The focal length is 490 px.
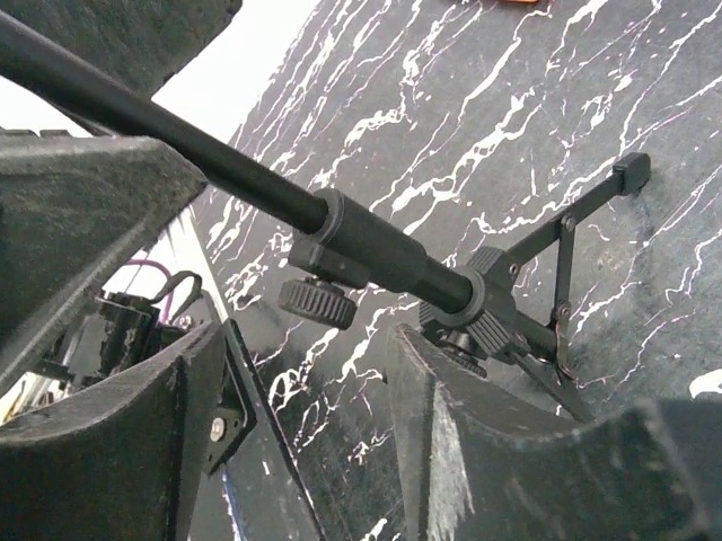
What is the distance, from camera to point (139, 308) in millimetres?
388

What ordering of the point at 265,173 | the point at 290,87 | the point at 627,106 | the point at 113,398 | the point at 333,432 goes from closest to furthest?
the point at 113,398 → the point at 265,173 → the point at 627,106 → the point at 333,432 → the point at 290,87

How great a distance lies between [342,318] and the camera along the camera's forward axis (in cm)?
13.5

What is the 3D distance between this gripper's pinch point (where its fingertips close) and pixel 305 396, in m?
0.216

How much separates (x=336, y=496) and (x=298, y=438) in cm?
5.5

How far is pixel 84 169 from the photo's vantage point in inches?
3.07

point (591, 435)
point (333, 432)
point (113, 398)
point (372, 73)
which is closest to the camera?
point (591, 435)

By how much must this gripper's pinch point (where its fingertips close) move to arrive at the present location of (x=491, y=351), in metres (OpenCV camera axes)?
(0.062, 0.009, 0.022)

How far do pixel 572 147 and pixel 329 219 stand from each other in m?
0.196

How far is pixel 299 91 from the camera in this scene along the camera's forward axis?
0.534 meters

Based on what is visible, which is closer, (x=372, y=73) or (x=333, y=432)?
(x=333, y=432)

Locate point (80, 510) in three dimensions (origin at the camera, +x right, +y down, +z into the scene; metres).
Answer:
(-0.037, 0.032, 0.061)

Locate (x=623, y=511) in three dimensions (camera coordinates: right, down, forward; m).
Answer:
(0.021, 0.019, 0.040)

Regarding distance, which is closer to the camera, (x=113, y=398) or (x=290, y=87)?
(x=113, y=398)

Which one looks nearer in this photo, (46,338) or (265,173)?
(46,338)

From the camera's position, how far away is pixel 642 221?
0.234 metres

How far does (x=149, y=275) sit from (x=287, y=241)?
29.4cm

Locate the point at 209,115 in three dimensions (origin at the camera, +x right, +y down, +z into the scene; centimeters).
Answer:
(-19.7, -20.1, 62.1)

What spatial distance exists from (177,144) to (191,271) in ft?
1.591

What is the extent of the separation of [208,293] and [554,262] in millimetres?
369

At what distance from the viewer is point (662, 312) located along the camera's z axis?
8.46 inches

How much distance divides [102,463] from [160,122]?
2.71 inches

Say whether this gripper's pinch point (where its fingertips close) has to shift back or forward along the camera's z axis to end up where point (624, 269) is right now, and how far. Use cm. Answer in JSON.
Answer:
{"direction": "forward", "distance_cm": 8.4}

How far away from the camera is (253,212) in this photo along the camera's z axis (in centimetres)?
50.9

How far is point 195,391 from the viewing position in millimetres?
116

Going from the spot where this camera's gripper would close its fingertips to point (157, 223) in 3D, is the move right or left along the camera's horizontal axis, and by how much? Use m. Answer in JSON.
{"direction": "left", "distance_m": 0.020}

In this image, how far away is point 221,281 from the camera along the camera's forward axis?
1.650 ft
